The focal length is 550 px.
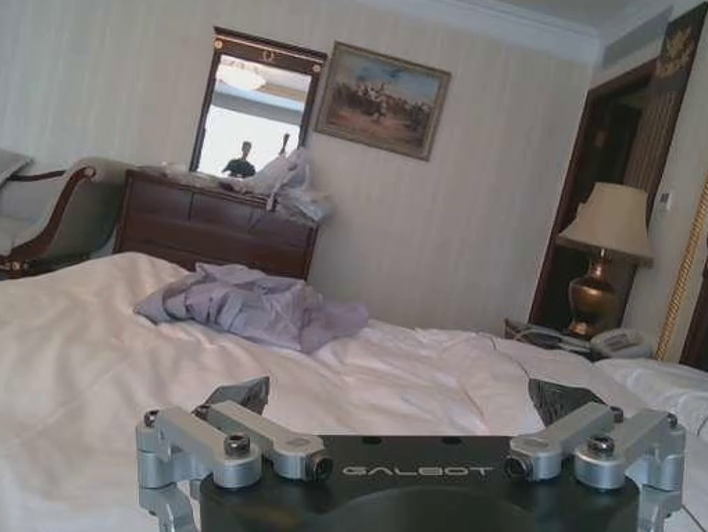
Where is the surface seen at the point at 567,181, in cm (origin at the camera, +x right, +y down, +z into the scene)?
(146.1, -58.0, 366.7)

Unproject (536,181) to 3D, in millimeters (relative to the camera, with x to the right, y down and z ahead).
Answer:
(1266, -587, 3720)

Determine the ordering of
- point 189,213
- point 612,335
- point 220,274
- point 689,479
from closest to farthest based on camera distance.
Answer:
point 689,479, point 220,274, point 612,335, point 189,213

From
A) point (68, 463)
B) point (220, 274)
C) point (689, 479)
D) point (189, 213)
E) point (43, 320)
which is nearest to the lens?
point (68, 463)

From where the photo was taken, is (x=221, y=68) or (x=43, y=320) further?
(x=221, y=68)

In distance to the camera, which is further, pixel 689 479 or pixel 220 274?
pixel 220 274

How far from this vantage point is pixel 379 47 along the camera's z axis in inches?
142.36

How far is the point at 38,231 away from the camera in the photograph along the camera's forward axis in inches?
117.00

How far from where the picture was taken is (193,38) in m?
3.594

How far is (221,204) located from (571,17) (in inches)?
101.44

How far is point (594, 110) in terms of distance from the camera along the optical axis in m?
3.547

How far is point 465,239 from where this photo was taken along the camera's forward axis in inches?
148.03

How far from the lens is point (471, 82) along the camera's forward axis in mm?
3648

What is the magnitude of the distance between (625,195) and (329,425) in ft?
6.704

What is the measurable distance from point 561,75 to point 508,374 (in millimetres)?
3059

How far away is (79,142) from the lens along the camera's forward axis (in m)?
3.655

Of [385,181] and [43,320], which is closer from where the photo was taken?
[43,320]

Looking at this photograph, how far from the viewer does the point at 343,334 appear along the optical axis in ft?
4.812

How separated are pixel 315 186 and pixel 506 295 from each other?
1525 mm

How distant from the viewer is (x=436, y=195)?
3.727 m

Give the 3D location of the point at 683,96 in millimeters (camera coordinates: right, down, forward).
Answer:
(1566, -806, 2507)

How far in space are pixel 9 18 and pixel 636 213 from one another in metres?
3.929

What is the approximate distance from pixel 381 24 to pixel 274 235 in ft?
5.277
